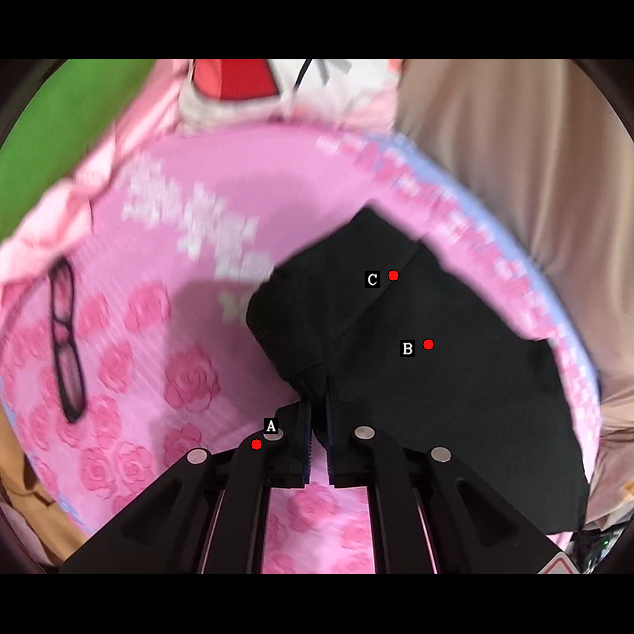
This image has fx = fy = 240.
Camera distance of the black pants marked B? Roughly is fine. 17 cm
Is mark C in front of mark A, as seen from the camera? No
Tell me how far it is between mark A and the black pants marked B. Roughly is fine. 14 cm
